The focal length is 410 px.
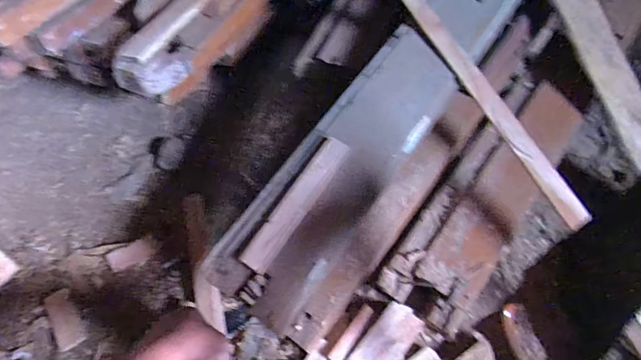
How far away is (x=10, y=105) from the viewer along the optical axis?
2.858 feet

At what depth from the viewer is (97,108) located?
89.0 centimetres

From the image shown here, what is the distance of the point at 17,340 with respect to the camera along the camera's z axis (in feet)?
1.969

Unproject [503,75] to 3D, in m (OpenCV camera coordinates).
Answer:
(0.348, -0.198, 0.776)

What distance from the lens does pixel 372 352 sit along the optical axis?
586 millimetres

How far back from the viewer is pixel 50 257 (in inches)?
26.92

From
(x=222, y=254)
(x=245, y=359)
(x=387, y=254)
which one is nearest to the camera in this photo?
(x=222, y=254)

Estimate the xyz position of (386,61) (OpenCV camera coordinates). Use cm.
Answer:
(10.5, -19.0, 65.4)

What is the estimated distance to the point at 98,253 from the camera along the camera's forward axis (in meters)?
0.692

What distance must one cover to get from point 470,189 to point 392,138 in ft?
0.617

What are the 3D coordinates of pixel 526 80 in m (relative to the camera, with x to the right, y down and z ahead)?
(0.383, -0.184, 0.757)

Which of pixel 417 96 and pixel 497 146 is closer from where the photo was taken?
pixel 417 96

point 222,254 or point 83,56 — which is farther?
point 83,56

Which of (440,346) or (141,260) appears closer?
(440,346)

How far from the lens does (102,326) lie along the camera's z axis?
61.6 centimetres

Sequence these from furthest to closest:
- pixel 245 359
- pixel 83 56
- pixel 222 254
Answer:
pixel 83 56 > pixel 245 359 > pixel 222 254

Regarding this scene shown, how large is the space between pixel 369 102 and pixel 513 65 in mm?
340

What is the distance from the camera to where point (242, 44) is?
894mm

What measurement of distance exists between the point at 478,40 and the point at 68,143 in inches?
31.81

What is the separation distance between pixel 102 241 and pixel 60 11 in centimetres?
38.2

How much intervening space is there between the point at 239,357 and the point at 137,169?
41.1cm

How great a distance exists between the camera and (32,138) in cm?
82.8

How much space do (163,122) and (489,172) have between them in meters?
0.655
